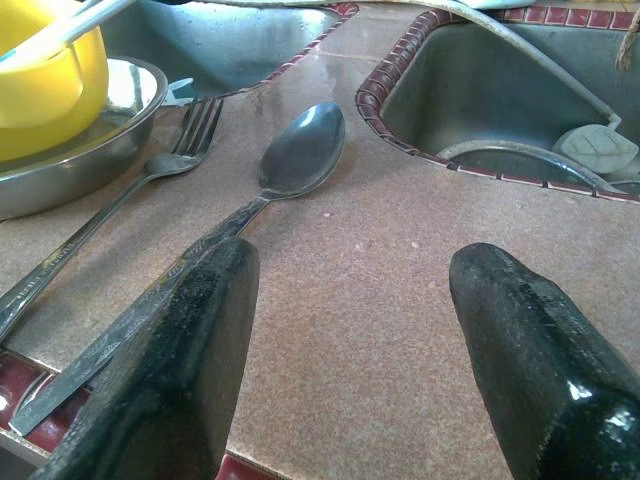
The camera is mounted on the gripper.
Question: whether pixel column 494, row 33 is farther from the viewer than pixel column 247, row 322
Answer yes or no.
Answer: Yes

Question: whether pixel column 394, row 16 is farther from the viewer than pixel column 293, row 331
Answer yes or no.
Answer: Yes

Question: whether pixel column 196, row 38 is farther from the viewer than pixel column 313, row 397
Answer yes or no.
Answer: Yes

Question: Depth of pixel column 91, row 386 from the viewer?
Answer: It's about 11.5 cm away.

Question: How far do you reckon pixel column 394, row 16 is from pixel column 494, row 33?
Answer: Roughly 10.8 cm.

Question: need distance pixel column 91, row 386 to pixel column 313, row 397
Answer: Somewhere around 6.4 cm.

